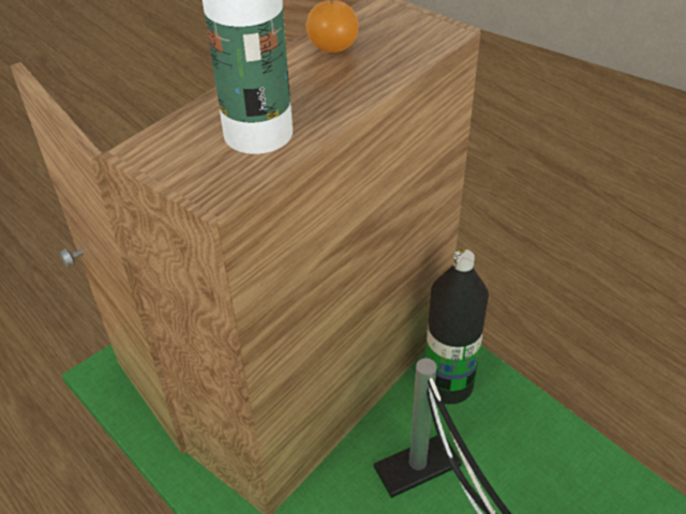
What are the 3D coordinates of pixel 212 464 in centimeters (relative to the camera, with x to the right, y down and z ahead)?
(-20.0, 32.0, 122.4)

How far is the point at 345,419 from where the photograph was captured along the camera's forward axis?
4.140ft

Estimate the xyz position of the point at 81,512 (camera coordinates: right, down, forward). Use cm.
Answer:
(-69.9, 68.5, 214.3)

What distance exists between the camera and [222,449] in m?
1.151

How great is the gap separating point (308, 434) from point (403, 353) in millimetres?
245

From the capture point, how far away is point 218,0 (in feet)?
2.402

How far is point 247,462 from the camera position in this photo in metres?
1.113

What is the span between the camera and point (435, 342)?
123.8 centimetres

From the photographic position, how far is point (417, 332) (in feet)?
4.402

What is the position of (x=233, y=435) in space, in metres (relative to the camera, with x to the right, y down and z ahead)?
(-0.150, 0.244, 1.086)

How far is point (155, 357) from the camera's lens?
1100mm

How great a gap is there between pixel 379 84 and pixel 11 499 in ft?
5.830

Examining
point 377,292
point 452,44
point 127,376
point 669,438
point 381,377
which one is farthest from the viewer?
point 669,438

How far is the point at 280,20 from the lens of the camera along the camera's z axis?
769 millimetres

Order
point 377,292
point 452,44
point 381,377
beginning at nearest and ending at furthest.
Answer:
point 452,44
point 377,292
point 381,377

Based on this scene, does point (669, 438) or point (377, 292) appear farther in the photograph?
point (669, 438)

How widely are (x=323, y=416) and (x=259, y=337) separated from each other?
296 mm

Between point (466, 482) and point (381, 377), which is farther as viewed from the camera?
point (381, 377)

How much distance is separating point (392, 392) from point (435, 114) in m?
0.530

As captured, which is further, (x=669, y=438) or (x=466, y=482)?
(x=669, y=438)

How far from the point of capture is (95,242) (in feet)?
3.445

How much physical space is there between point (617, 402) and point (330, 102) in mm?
1768

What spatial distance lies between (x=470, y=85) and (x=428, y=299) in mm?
389
